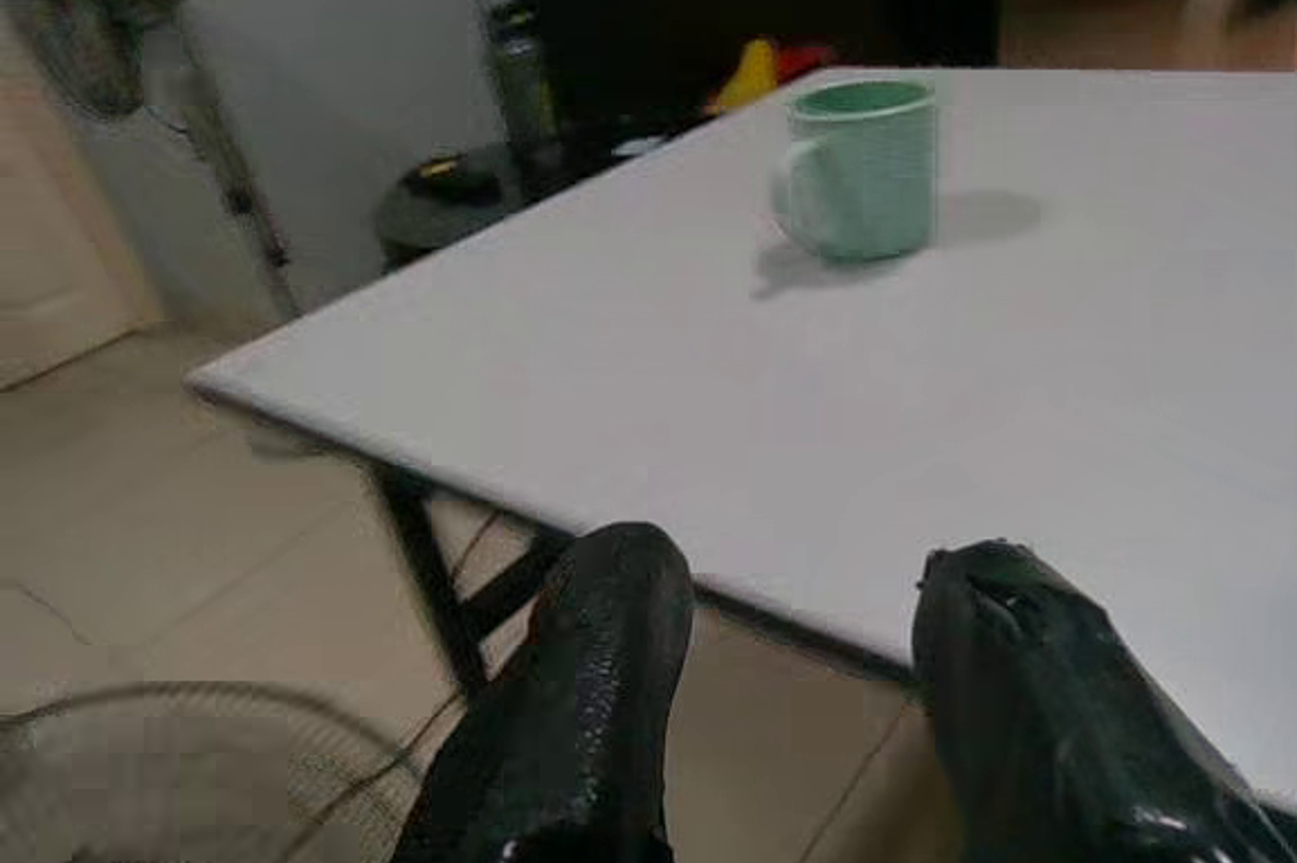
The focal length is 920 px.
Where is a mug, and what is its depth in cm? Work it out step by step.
Location: (859, 169)
Opposite edges: (781, 171), (936, 171)
Size in pixels = 936 - 781 = 155 px
Actual size ≈ 8.5 cm
Depth = focal length * actual size / size in pixels = 920 * 8.5 / 155 = 50.5 cm
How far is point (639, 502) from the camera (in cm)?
34.4
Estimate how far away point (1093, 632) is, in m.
0.07
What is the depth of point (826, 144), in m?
0.46
